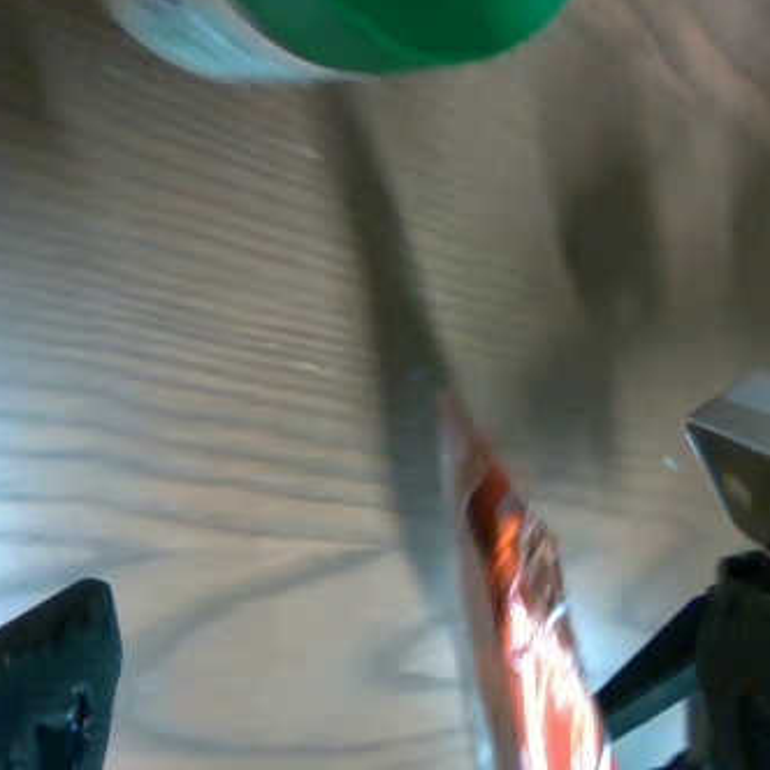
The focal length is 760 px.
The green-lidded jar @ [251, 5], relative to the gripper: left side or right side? Left
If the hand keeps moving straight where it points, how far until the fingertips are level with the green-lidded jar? Around 4.9 centimeters
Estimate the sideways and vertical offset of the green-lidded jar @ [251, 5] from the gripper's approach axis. 2.1 centimeters to the left / 7.0 centimeters up
